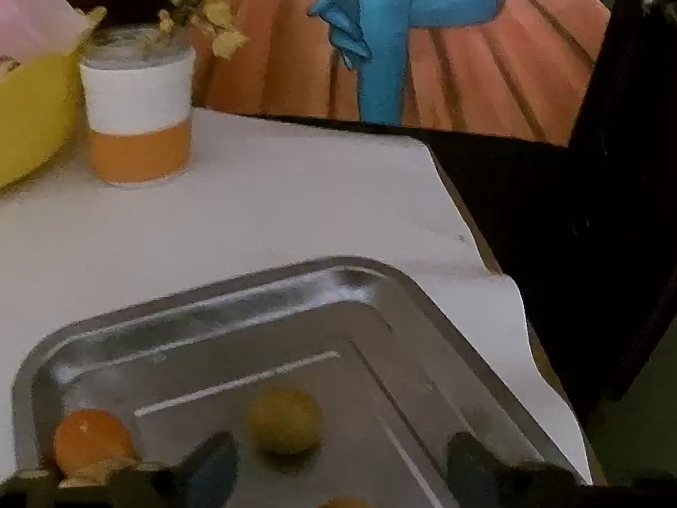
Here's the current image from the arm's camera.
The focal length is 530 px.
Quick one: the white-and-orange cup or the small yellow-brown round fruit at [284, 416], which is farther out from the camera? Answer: white-and-orange cup
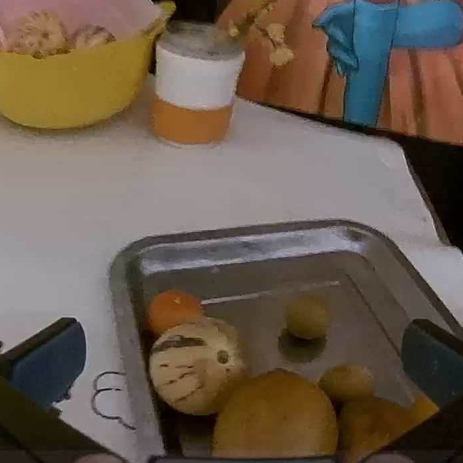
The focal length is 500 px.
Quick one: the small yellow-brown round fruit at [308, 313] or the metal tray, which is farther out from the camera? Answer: metal tray
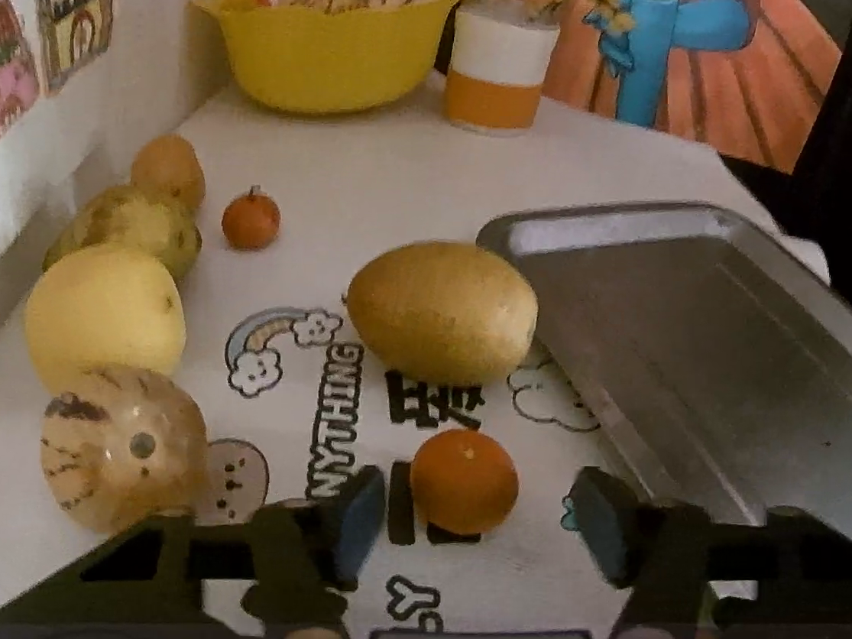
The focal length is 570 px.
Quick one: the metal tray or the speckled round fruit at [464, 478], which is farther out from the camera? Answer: metal tray
